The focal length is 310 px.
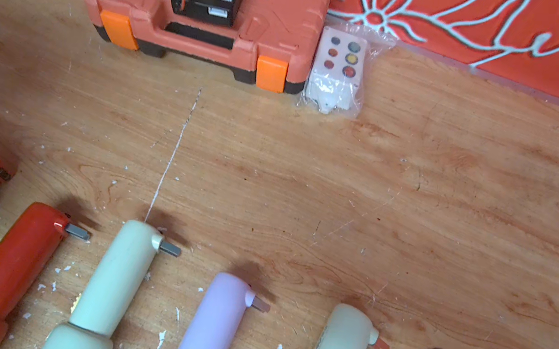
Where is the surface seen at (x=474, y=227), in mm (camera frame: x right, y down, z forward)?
(213, 55, 335)

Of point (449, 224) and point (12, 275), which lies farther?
point (449, 224)

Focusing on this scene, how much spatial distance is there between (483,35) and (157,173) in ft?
1.532

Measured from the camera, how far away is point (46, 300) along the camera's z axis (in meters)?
0.261

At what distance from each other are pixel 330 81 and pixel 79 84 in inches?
11.72

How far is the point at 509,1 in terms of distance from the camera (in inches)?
15.92

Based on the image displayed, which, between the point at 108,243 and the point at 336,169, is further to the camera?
the point at 336,169

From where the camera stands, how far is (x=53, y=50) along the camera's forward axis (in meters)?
0.389

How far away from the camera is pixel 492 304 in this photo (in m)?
0.298

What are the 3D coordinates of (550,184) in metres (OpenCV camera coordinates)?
(0.326, 0.013, 0.372)

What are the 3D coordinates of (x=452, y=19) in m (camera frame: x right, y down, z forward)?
(0.241, -0.200, 0.442)

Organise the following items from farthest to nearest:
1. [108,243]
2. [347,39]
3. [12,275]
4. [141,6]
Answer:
[347,39] → [141,6] → [108,243] → [12,275]

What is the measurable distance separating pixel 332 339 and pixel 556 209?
313 mm

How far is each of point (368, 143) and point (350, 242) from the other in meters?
0.120

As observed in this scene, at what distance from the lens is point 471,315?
29.2 cm

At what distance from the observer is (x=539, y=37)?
42.0cm

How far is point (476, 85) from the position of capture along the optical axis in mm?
436

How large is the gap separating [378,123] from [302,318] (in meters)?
0.237

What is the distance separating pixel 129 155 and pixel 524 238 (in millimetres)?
440

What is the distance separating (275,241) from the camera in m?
0.306

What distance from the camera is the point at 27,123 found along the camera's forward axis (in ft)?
1.112

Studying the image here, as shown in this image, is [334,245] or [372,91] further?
[372,91]

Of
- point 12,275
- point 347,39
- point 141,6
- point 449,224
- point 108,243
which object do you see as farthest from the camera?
point 347,39
